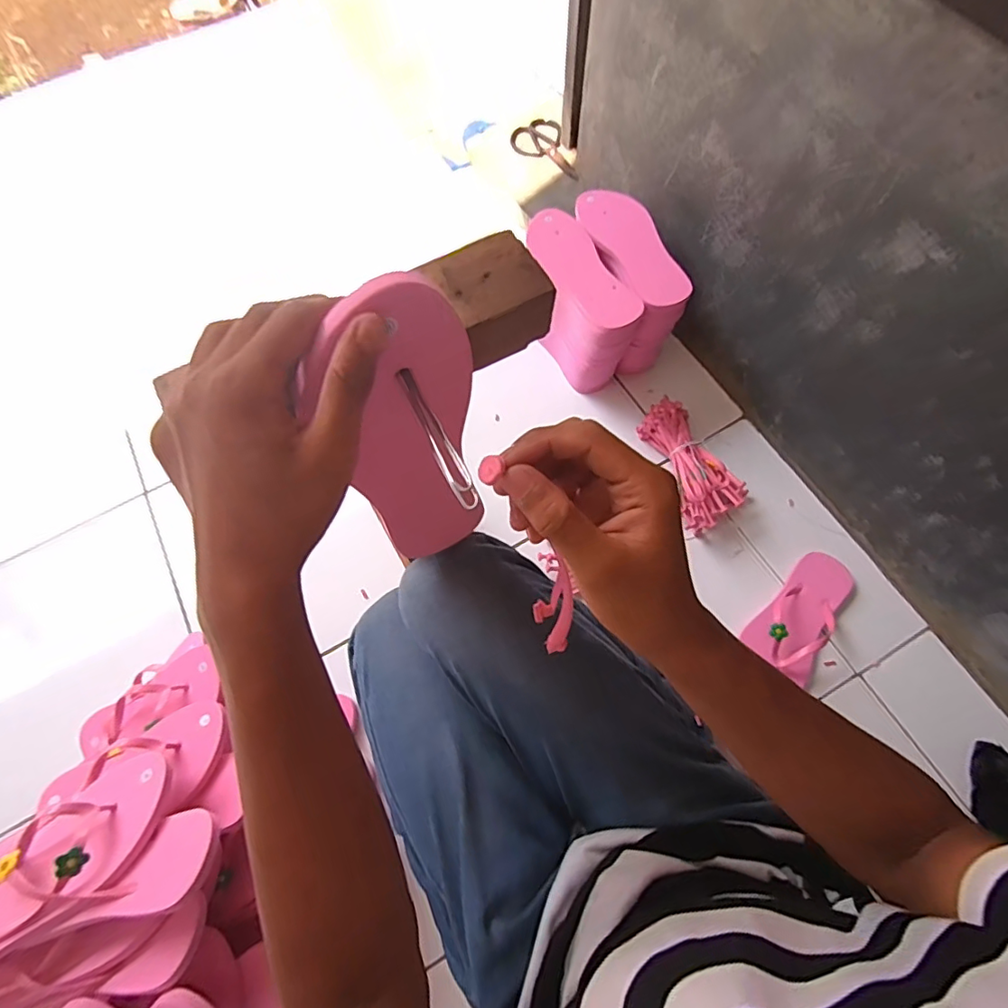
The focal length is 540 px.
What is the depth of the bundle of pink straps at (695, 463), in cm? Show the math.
Edges: (645, 415), (724, 516)
Physical size: about 20.1 cm
Size in the image = sqrt((724 - 645)^2 + (516 - 415)^2) = 128 px
Depth = focal length * physical size / size in the image = 540 * 20.1 / 128 = 84.8 cm
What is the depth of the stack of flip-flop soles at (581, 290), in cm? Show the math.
Edges: (527, 229), (624, 353)
Physical size: about 25.8 cm
Size in the image = sqrt((624 - 527)^2 + (353 - 229)^2) = 157 px
Depth = focal length * physical size / size in the image = 540 * 25.8 / 157 = 88.7 cm
